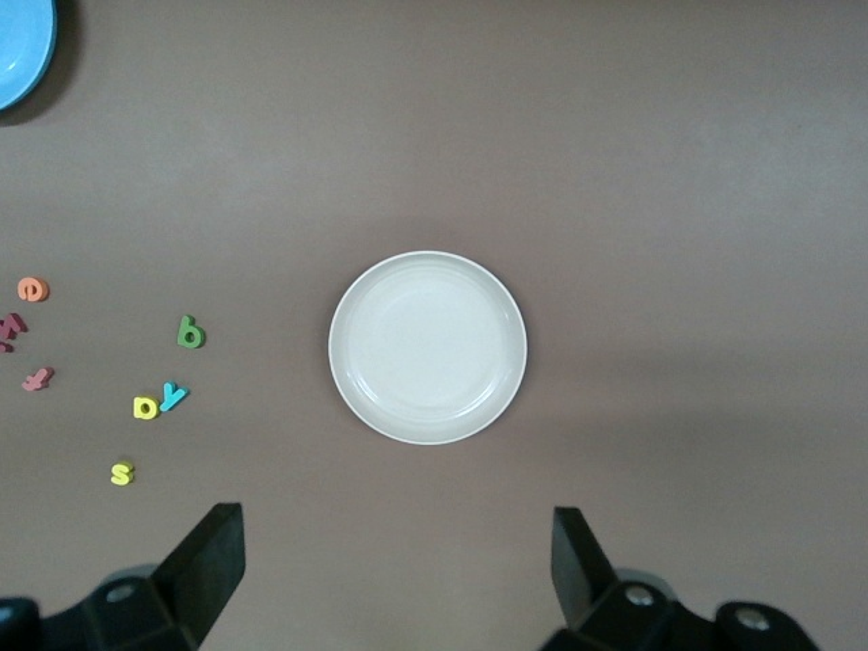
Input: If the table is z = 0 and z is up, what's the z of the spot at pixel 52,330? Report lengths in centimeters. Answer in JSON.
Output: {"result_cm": 0.0}
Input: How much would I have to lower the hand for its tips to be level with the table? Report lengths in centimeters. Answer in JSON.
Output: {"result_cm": 38.9}
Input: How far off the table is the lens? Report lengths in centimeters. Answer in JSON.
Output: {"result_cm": 54.0}
